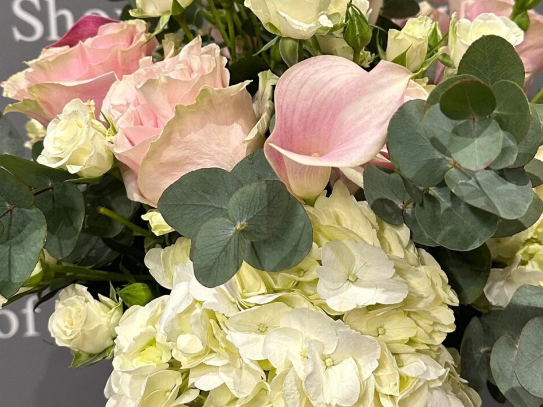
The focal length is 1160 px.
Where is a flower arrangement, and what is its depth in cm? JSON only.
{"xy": [304, 205], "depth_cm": 62.5}
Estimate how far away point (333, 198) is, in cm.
61.9
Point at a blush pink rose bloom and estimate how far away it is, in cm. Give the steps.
Pixel: (178, 119)
Endpoints: (119, 165), (244, 83)
Span in the image = √((244 − 119)² + (165 − 83)²) = 149 px
Actual span ≈ 8.0 cm
Depth = focal length × actual span / span in the image = 1160 × 8.0 / 149 = 62.3 cm
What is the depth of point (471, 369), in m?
0.67
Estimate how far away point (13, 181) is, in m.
0.62
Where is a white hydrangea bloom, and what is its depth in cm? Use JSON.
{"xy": [297, 374], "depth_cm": 58.5}
